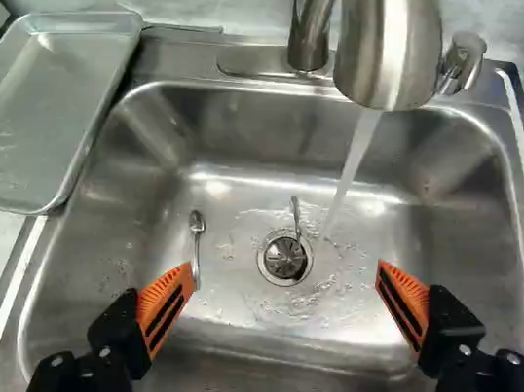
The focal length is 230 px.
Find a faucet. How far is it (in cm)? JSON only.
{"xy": [392, 67], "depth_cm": 10.4}
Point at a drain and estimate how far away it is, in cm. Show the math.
Location: (283, 258)
Edge pixels: (262, 245), (308, 272)
Size in pixels = √((308 − 262)² + (272 − 245)²) = 53 px
Actual size ≈ 10.6 cm
Depth = focal length × actual size ÷ size in pixels = 230 × 10.6 ÷ 53 = 46.0 cm
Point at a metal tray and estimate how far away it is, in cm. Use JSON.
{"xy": [34, 102], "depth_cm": 31.7}
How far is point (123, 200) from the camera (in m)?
0.347
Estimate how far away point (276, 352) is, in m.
0.407
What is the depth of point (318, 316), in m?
0.429
